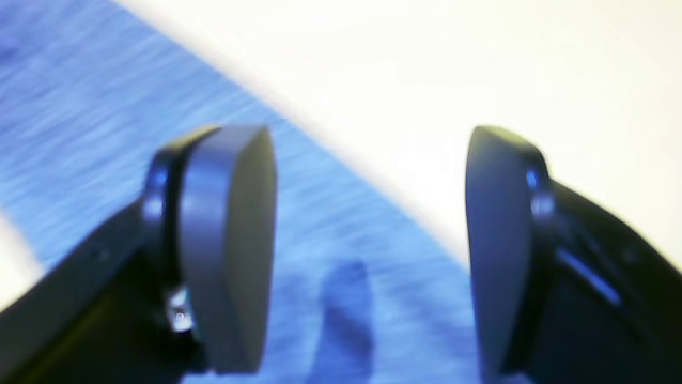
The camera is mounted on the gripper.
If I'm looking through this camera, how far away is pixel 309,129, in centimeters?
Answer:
22.6 centimeters.
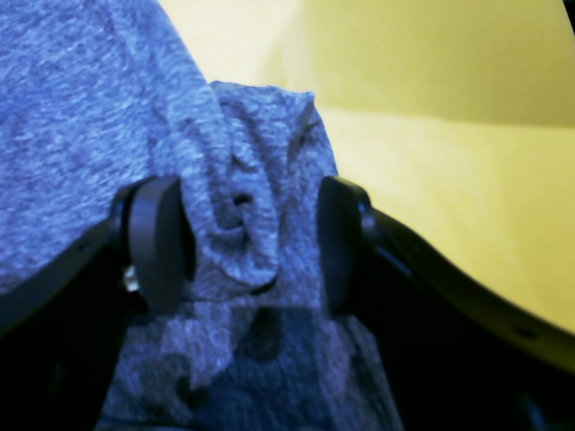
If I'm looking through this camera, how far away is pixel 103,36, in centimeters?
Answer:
11.4 centimeters.
